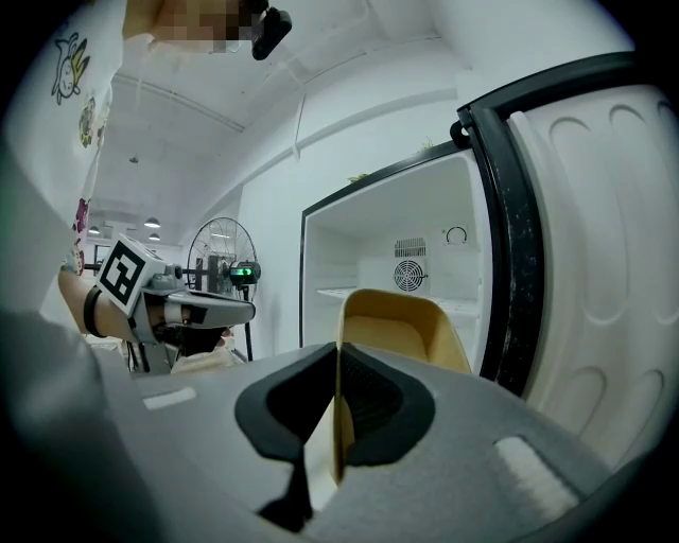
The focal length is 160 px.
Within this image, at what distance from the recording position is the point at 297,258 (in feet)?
3.572

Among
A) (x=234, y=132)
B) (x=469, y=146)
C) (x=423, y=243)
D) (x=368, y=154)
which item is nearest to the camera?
(x=469, y=146)

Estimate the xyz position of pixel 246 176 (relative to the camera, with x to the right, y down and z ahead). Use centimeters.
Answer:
(-106.7, -102.6, 153.6)

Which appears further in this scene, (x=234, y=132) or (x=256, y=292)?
(x=234, y=132)

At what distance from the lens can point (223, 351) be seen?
5.308 feet

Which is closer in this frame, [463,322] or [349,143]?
[463,322]

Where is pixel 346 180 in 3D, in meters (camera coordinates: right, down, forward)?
(0.037, -0.522, 0.907)

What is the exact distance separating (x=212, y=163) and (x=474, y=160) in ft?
12.307

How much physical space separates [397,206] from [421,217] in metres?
0.093

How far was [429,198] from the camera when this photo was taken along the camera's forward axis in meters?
0.251

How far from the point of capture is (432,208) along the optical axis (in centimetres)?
28.9

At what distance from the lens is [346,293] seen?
38.6 centimetres

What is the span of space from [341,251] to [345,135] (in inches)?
38.53

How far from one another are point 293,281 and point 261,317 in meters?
0.583

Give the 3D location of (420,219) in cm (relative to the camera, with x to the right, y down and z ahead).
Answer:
(19.4, -11.5, 35.5)

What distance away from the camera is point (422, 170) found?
0.184 meters

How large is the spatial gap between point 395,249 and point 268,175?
1.562 metres

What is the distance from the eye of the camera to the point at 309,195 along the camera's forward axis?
106.9 centimetres

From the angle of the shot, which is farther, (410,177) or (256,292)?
(256,292)

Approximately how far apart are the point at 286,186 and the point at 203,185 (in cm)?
273.9

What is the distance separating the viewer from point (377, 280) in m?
0.473

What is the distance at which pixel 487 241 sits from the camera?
0.128m

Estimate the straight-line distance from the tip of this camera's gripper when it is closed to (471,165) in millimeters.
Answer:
231

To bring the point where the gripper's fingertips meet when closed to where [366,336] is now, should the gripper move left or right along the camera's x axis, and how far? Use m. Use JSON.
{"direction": "right", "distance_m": 0.032}

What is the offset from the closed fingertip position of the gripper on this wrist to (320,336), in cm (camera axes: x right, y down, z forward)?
(-4.7, 14.3, 31.6)

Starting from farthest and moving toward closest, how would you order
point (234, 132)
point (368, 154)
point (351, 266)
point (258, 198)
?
point (234, 132)
point (258, 198)
point (368, 154)
point (351, 266)

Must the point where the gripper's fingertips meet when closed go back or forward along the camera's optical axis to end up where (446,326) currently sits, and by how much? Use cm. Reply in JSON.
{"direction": "forward", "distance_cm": 3.5}
